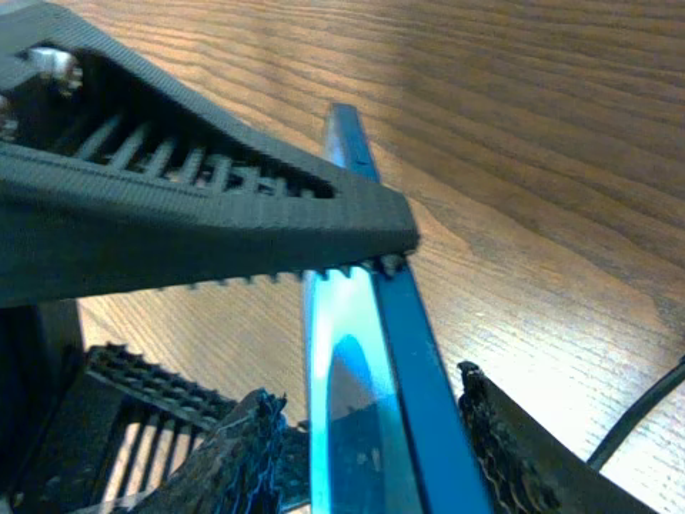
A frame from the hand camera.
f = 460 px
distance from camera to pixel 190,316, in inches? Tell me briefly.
The distance from the camera to pixel 190,316 is 13.6 inches.

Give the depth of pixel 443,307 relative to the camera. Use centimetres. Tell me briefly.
The depth of pixel 443,307 is 22.5 centimetres.

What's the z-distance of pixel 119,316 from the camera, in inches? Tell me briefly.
The camera is separated from pixel 119,316 by 16.0 inches.

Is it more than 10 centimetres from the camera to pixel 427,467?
no

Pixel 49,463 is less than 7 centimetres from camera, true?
no

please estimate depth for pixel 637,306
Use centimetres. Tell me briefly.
In this image, the depth of pixel 637,306 is roughly 17.6 centimetres.

